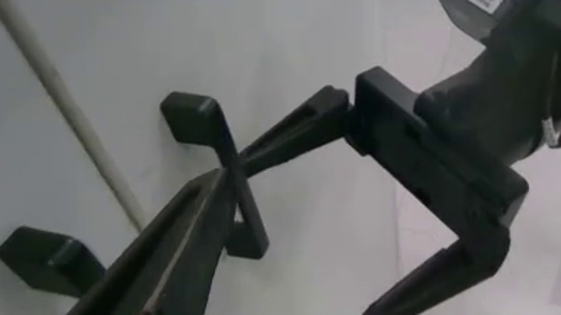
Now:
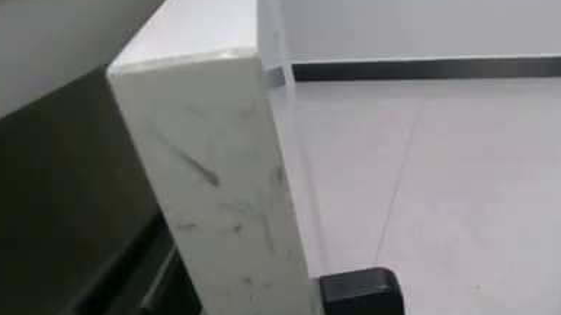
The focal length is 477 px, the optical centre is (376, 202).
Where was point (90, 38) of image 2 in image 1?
out of view
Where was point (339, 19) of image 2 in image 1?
out of view
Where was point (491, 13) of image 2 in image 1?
out of view
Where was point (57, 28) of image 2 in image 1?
out of view
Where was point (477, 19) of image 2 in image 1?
out of view
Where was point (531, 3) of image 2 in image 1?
out of view
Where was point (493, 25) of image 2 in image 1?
out of view
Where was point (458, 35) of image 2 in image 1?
out of view
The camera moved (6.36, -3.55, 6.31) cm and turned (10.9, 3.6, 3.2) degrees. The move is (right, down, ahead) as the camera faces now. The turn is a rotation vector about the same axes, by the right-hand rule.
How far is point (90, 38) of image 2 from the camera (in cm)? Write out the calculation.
Match in image 1: out of view, so can't triangulate
Depth ≈ 25.0 cm
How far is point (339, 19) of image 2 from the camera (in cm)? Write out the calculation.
Match in image 1: out of view, so can't triangulate
Depth ≈ 168.5 cm
